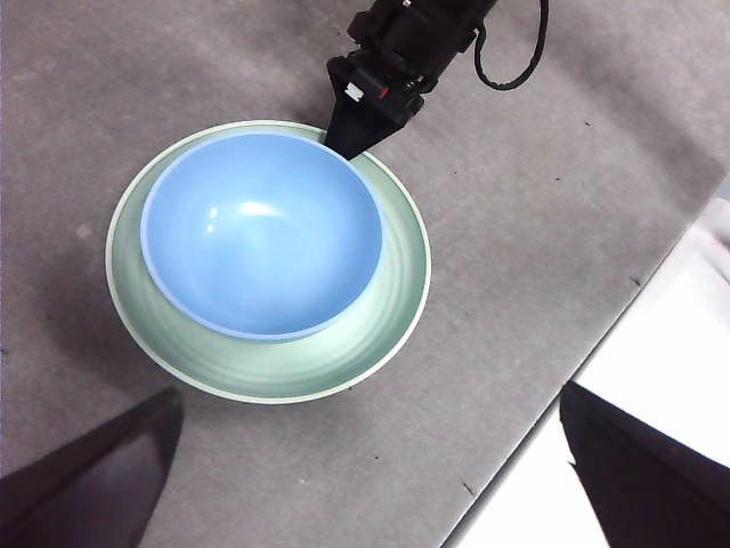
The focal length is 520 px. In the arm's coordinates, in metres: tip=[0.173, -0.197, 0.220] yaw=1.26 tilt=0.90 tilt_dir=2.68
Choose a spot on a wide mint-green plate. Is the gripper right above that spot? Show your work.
Wide mint-green plate: pixel (315, 365)
Spot straight below the gripper: (310, 503)
Error right in the image ≈ -0.003 m
Error up in the image ≈ 0.072 m
Image right, in the arm's axes = (cos(yaw), sin(yaw)) = (cos(1.26), sin(1.26)) = (0.306, 0.952)
Image up, in the arm's axes = (-sin(yaw), cos(yaw)) = (-0.952, 0.306)
Move = error right · image right + error up · image up = -0.003 · (0.306, 0.952) + 0.072 · (-0.952, 0.306) = (-0.069, 0.019) m
Target = tip + move = (0.173, -0.197) + (-0.069, 0.019) = (0.104, -0.178) m
Distance to move = √((-0.069)² + 0.019²) = 0.072 m
Lined up (within 0.02 m)? 0.072 ≥ 0.02, so no
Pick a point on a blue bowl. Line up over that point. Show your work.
Blue bowl: pixel (262, 231)
Spot straight below the gripper: (310, 503)
Error right in the image ≈ -0.043 m
Error up in the image ≈ 0.165 m
Image right, in the arm's axes = (cos(yaw), sin(yaw)) = (cos(1.26), sin(1.26)) = (0.306, 0.952)
Image up, in the arm's axes = (-sin(yaw), cos(yaw)) = (-0.952, 0.306)
Move = error right · image right + error up · image up = -0.043 · (0.306, 0.952) + 0.165 · (-0.952, 0.306) = (-0.170, 0.010) m
Target = tip + move = (0.173, -0.197) + (-0.170, 0.010) = (0.003, -0.187) m
Distance to move = √((-0.170)² + 0.010²) = 0.170 m
Lined up before the move (within 0.02 m)? 0.170 ≥ 0.02, so no
